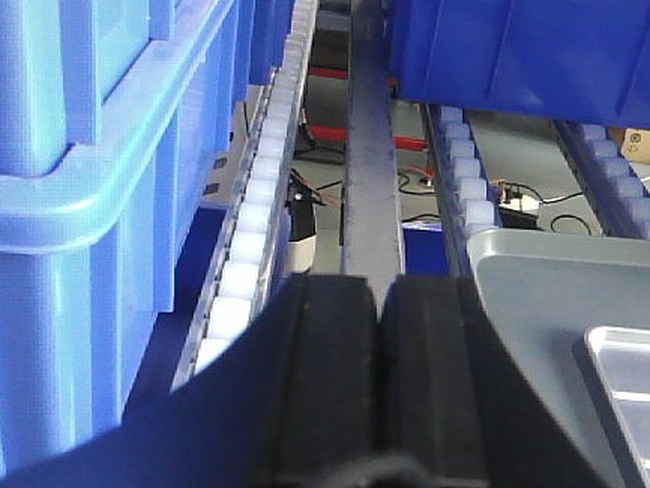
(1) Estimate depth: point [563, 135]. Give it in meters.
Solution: 0.748 m.
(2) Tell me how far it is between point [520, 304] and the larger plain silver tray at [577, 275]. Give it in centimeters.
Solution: Looks like 5.4 cm.
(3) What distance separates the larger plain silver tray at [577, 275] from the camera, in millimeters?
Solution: Approximately 460 mm.
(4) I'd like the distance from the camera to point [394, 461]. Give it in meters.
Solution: The camera is 0.077 m from point [394, 461].
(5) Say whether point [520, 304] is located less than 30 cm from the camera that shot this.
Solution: no
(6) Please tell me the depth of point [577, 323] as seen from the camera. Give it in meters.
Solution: The camera is 0.420 m from point [577, 323].
